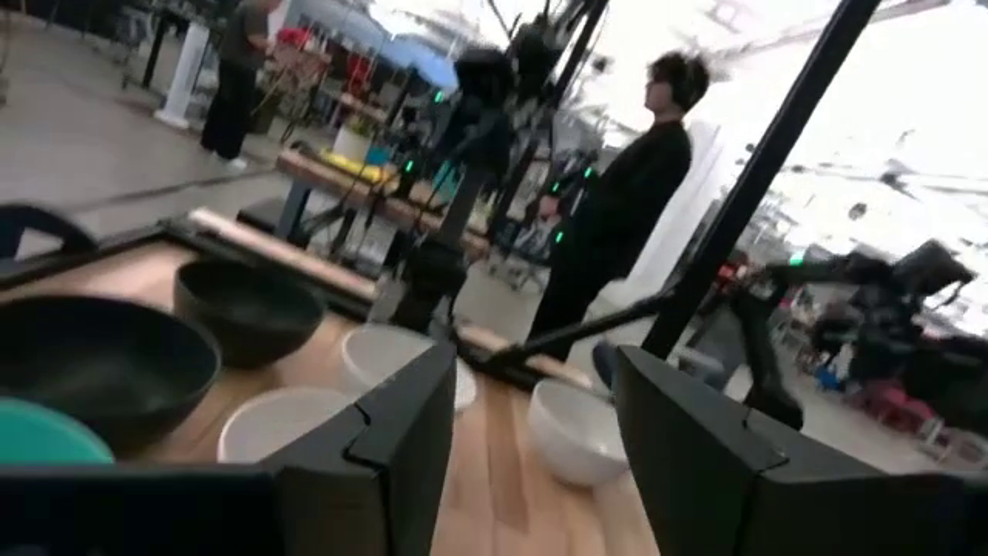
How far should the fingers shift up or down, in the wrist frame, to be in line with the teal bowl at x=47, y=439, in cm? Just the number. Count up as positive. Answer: -12.1
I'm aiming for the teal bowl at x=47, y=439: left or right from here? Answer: left
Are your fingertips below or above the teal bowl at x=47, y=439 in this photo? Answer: above
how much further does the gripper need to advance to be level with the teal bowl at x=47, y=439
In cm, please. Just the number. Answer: 13.2
